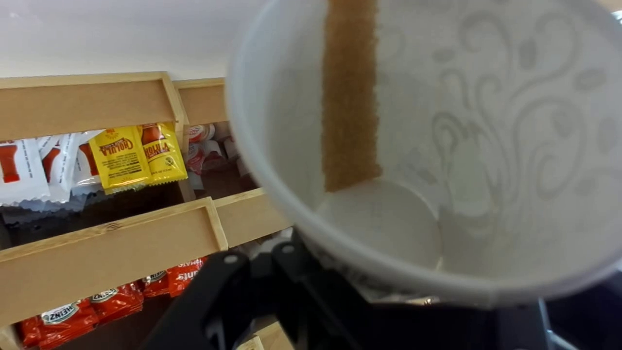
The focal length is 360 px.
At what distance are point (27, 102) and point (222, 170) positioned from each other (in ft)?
0.77

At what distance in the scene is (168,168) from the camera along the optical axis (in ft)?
1.11

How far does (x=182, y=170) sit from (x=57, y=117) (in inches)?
4.21

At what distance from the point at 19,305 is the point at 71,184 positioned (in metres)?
0.10

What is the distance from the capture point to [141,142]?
32.9 centimetres

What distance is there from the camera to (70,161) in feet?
0.97

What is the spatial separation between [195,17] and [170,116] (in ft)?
0.31

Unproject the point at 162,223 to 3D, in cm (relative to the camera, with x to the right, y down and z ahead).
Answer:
(-12.8, 3.9, 30.2)

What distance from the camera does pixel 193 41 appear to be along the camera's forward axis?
1.057ft

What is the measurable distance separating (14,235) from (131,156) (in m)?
0.15

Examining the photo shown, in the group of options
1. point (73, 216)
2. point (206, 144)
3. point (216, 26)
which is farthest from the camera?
point (206, 144)

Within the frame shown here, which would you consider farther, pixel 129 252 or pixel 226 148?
pixel 226 148

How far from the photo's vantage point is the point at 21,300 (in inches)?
9.58

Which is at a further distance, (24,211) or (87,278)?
(24,211)

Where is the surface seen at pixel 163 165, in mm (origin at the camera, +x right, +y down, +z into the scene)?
(-142, -11, 337)

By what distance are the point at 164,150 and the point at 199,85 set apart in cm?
8.4

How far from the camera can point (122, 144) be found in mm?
323

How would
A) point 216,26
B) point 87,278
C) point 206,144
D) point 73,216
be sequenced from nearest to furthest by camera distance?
point 87,278 < point 216,26 < point 73,216 < point 206,144

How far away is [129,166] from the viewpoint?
1.063ft

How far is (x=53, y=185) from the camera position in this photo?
0.930ft

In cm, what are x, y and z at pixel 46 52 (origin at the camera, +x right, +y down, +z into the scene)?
(-20.4, -9.6, 27.3)

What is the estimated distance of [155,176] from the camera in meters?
0.33

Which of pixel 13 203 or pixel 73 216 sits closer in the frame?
pixel 13 203
